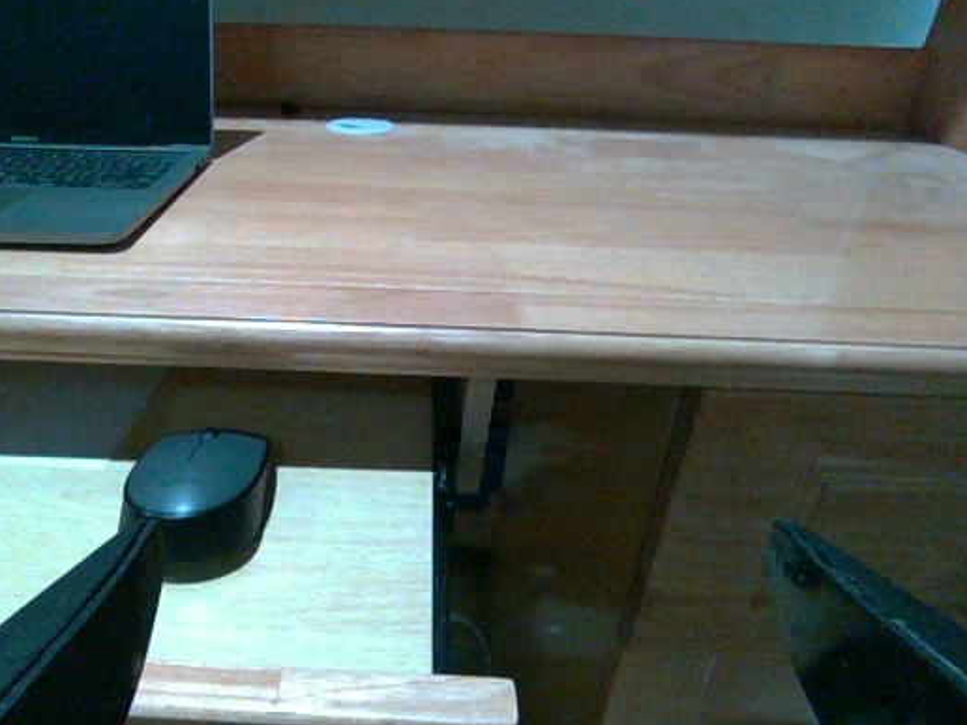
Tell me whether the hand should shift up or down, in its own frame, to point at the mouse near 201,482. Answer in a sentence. For pointing at the mouse near 201,482, the required vertical shift in the gripper's frame is down.
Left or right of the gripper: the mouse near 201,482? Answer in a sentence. The mouse near 201,482 is positioned to the gripper's left.
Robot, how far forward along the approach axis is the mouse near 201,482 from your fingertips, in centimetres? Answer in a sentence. Along the gripper's pointing direction, the mouse near 201,482 lies ahead of the fingertips by 15.2 centimetres.
